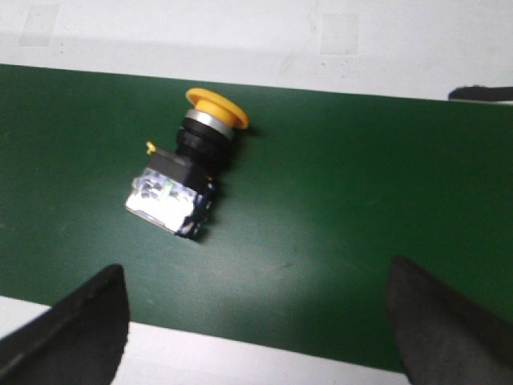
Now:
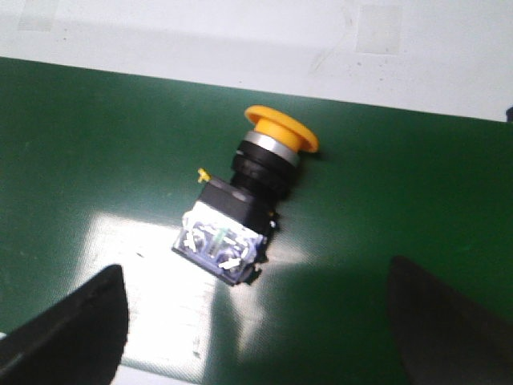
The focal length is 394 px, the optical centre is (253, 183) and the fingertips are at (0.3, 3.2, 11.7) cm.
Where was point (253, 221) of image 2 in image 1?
[192, 182]
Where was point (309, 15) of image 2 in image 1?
[279, 24]
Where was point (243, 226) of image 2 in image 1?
[183, 186]
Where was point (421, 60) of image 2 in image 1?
[377, 59]
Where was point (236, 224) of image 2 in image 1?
[177, 185]
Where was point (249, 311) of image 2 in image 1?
[194, 261]
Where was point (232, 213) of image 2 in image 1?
[174, 176]
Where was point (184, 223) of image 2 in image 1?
[135, 186]
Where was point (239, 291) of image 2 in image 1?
[185, 245]
